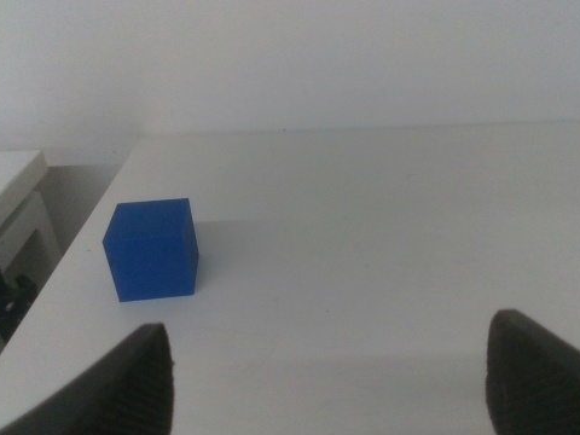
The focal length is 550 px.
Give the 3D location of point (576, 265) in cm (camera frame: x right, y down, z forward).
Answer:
(20.6, 3.4, 38.4)

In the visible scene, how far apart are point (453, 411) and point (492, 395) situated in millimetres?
191

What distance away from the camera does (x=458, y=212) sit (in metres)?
0.459

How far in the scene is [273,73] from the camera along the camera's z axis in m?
0.600

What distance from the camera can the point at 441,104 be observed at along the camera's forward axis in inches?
23.86

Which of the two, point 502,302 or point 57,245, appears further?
point 57,245

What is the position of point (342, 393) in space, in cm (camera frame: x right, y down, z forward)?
(2.9, 9.9, 30.5)

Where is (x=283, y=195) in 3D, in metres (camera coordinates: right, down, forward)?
(-0.006, -0.021, 0.511)

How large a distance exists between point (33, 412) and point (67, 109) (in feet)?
2.005

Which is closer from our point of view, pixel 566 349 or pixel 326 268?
pixel 566 349

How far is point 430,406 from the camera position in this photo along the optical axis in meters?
0.291

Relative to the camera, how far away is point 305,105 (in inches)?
24.28

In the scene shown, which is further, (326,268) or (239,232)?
(239,232)

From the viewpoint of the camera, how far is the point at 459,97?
0.601 m

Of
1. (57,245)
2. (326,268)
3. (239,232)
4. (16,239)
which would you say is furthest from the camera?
(57,245)

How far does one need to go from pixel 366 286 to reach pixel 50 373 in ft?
0.681

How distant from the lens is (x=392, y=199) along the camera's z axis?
0.486m

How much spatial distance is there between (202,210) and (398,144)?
0.229m

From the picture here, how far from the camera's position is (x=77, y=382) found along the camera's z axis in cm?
9.3

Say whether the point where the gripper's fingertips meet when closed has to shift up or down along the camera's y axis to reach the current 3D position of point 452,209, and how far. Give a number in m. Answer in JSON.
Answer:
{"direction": "up", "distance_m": 0.036}

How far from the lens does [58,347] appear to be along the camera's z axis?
35.7cm

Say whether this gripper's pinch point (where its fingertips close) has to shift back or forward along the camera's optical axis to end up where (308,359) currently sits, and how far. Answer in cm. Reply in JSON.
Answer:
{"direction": "forward", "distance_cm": 21.1}

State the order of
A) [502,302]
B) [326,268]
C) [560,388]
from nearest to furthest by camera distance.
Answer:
[560,388] → [502,302] → [326,268]

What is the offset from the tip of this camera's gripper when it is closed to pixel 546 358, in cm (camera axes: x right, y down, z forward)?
(3.2, -0.6, -2.9)

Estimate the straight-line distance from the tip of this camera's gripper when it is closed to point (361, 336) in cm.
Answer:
23.1

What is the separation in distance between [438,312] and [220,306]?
0.147m

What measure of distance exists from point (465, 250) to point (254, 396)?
20.0 centimetres
